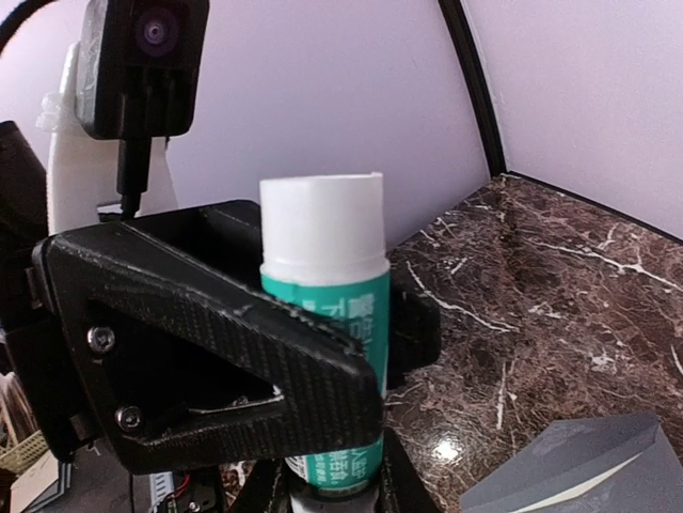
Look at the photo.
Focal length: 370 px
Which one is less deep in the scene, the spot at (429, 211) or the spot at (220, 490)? The spot at (220, 490).
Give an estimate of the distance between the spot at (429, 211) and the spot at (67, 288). 68.0 cm.
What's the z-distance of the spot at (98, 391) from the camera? 7.2 cm.
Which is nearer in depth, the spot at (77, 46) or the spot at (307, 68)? The spot at (77, 46).
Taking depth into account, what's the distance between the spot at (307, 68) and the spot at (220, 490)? 61.0 cm.
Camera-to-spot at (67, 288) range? 6.7 cm.
